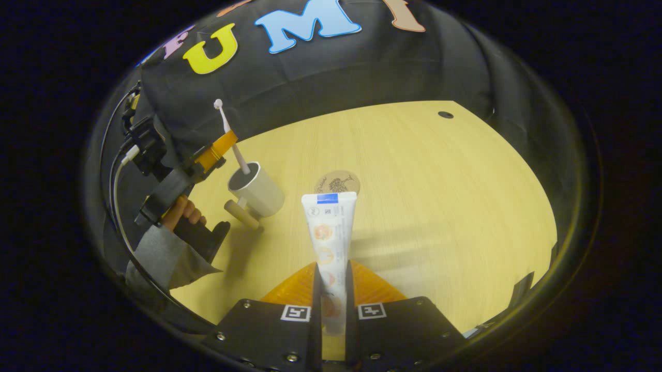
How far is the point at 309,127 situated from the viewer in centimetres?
53.5

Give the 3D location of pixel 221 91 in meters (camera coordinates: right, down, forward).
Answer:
(-0.488, -0.502, 0.481)

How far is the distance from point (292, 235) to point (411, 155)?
312 millimetres

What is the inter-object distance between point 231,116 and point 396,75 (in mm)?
732

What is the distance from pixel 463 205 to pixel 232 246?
45.9 centimetres

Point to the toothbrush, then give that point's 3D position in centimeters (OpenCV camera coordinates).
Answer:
(239, 158), at (-16.1, -6.4, 25.4)

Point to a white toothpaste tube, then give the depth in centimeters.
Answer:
(330, 227), 11.2 centimeters

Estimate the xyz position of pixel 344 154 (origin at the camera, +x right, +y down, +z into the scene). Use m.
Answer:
(0.031, -0.098, 0.391)

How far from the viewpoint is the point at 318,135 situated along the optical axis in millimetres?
483

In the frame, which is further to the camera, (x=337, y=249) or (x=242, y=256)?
(x=242, y=256)

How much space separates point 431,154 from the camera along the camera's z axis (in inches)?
12.70

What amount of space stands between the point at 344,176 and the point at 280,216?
161 millimetres

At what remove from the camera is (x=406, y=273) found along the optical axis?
0.190m

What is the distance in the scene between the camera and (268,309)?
0.199 feet

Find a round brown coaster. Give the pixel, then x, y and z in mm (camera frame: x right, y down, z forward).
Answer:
(337,182), at (12, -20, 335)

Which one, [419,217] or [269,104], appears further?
[269,104]

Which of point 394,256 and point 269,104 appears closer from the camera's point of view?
point 394,256

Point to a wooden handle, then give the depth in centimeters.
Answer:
(242, 214), 23.7 centimeters

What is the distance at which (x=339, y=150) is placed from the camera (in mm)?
409

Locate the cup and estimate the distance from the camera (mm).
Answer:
(258, 192), 268 mm

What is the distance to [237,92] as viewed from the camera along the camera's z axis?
0.507 meters

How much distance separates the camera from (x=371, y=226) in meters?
0.256

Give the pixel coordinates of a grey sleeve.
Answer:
[160,253]
